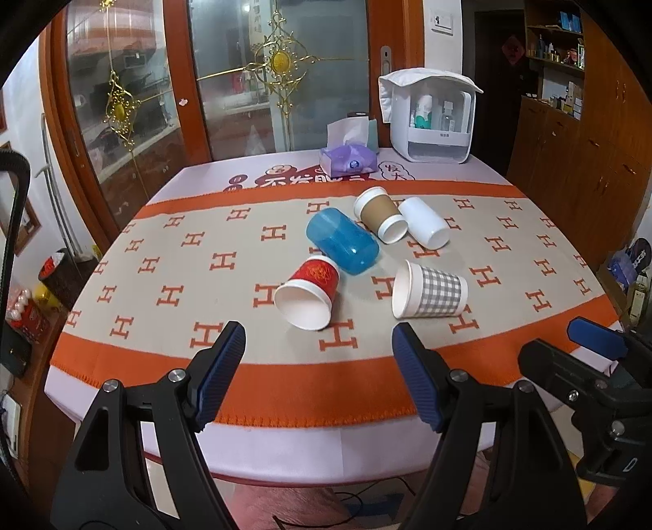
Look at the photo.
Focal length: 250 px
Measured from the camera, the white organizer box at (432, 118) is 64.5 cm away.
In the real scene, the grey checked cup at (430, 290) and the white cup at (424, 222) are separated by 16.2 cm, point to point.
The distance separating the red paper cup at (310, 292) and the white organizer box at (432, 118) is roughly 70.2 cm.
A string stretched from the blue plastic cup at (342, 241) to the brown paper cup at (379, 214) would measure 9.3 cm.
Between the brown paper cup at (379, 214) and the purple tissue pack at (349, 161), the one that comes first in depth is the brown paper cup.
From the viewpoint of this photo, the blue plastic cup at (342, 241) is 36.9 cm away.
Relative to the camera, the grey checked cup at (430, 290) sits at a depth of 27.5 cm.
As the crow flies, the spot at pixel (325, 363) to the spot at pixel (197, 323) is 19.2 cm.
